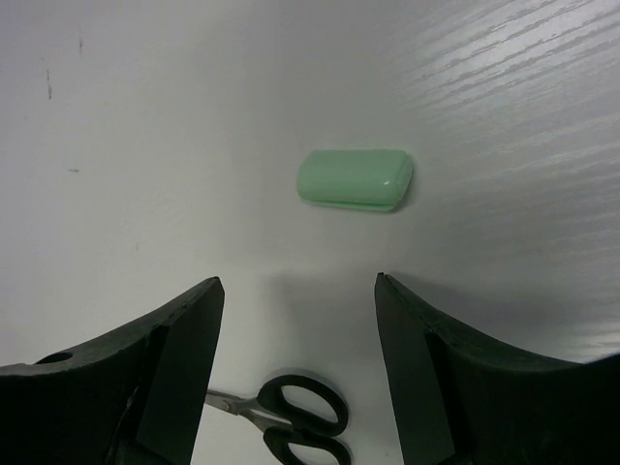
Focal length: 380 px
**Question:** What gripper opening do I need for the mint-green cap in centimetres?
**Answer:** 2.2

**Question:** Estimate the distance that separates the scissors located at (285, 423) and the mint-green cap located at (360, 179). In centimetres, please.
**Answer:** 14.3

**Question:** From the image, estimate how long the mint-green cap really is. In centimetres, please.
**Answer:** 4.4

